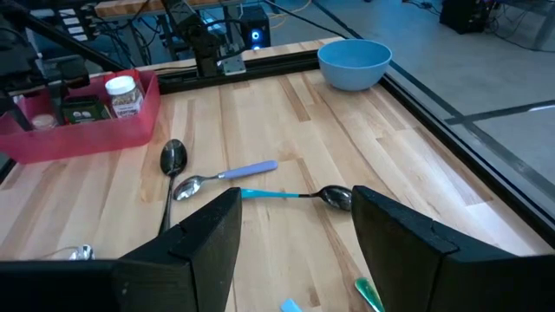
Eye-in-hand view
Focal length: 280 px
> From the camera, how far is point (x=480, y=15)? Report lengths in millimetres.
2918 millimetres
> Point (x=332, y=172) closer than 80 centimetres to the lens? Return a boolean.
True
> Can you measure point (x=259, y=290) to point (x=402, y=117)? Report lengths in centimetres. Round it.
40 centimetres
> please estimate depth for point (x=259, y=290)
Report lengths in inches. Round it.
12 inches
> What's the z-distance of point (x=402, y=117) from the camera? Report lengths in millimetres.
521 millimetres
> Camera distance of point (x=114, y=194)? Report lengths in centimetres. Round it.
43 centimetres
